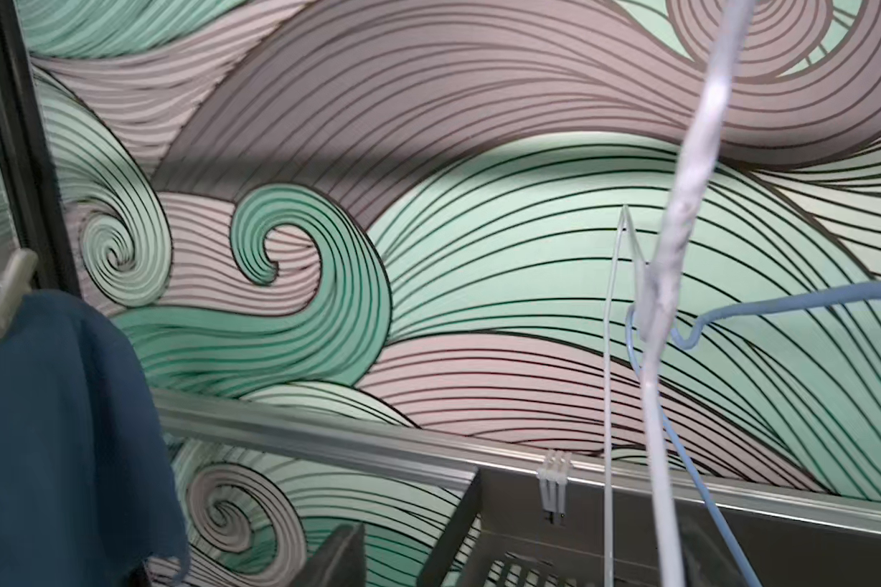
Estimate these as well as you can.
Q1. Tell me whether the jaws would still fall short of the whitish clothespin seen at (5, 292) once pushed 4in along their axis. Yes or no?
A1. yes

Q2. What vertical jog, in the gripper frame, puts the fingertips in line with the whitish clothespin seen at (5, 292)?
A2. down: 2.4in

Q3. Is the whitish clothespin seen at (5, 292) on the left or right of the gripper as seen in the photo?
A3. left

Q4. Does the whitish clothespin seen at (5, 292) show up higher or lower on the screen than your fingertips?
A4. higher

